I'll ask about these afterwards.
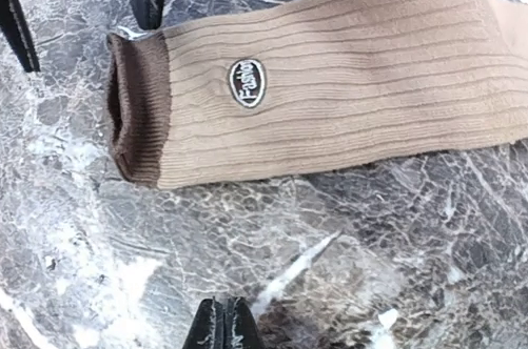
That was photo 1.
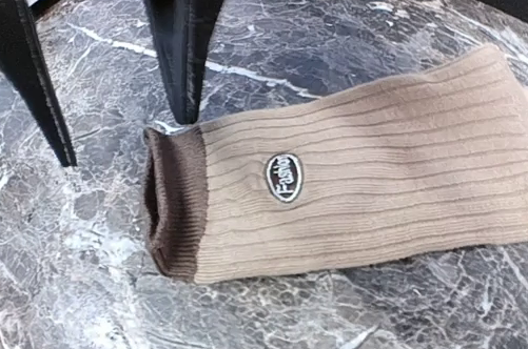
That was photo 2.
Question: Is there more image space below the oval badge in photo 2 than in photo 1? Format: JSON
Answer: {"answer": "no"}

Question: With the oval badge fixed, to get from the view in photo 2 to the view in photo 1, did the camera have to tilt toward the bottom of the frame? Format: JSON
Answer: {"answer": "yes"}

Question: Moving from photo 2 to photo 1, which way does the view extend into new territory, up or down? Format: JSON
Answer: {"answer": "down"}

